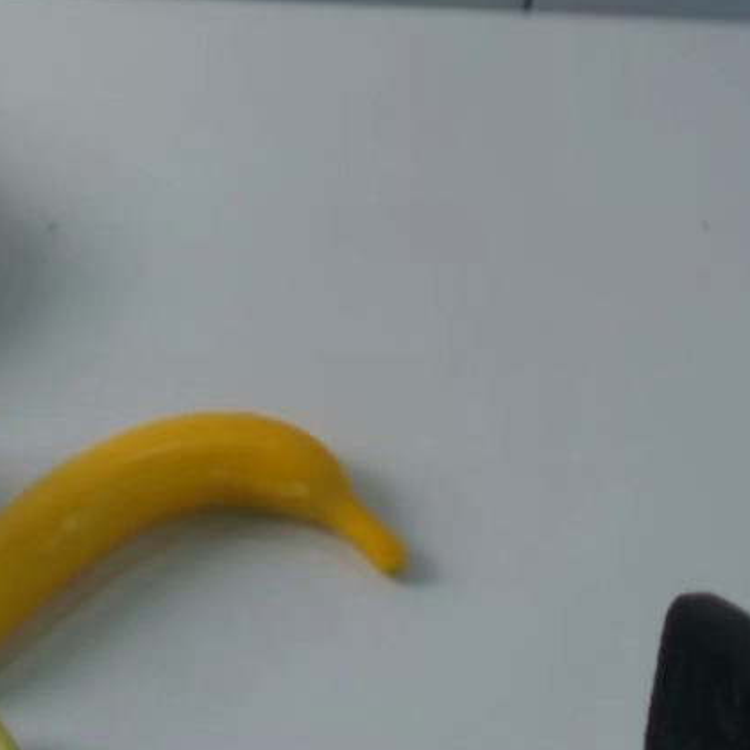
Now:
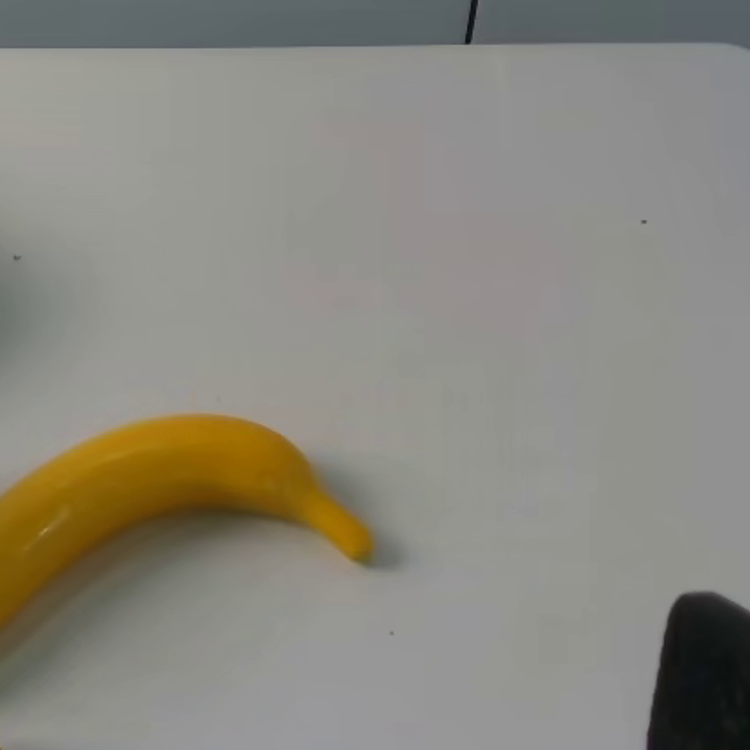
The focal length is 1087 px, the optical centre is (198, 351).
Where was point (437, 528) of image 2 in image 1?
[469, 541]
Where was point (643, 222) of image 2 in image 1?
[700, 224]
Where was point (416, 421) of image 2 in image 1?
[453, 426]
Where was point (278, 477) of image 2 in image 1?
[311, 482]
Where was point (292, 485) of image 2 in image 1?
[325, 492]
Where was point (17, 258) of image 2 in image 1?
[51, 225]
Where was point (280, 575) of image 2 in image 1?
[306, 581]
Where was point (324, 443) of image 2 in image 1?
[358, 443]
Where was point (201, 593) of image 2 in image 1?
[226, 595]
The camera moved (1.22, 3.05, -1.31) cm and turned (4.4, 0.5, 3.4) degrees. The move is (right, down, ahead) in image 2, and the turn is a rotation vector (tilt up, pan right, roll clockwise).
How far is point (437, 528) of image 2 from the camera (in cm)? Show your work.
Same point in image 1: (469, 541)
Lens distortion: small
Without the rotation = (469, 541) rotated by (-4.4, -0.5, -3.4) degrees = (477, 611)
Parallax in y = 611 - 528 = 83 px
Pixels from centre = 611 - 351 = 260 px
Depth = (focal length · move down - pixels from centre · move ahead) / parallax = (1087 · 3.05 - 260 · (-1.31)) / 83 = (3315.35 - (-340.6)) / 83 = 3655.95 / 83 = 44.0 cm
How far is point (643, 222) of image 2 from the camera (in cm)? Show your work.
Same point in image 1: (700, 224)
Lens distortion: small
Without the rotation = (700, 224) rotated by (-4.4, -0.5, -3.4) degrees = (679, 279)
Parallax in y = 279 - 222 = 57 px
Pixels from centre = 279 - 351 = -72 px
Depth = (focal length · move down - pixels from centre · move ahead) / parallax = (1087 · 3.05 - (-72) · (-1.31)) / 57 = (3315.35 - 94.32) / 57 = 3221.03 / 57 = 56.5 cm
